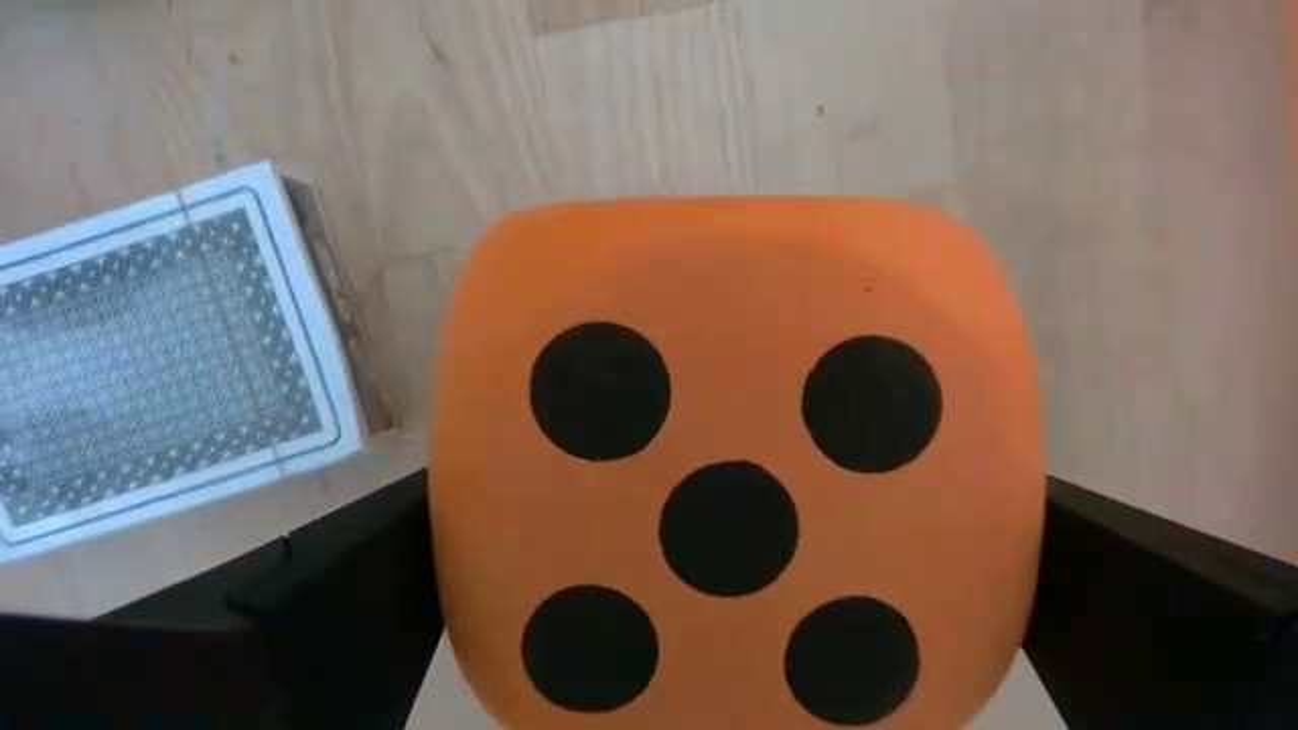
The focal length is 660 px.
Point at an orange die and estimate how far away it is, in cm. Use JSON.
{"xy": [737, 487], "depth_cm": 7.6}
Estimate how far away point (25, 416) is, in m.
0.139
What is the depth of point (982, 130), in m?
0.150
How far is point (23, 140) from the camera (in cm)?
15.2
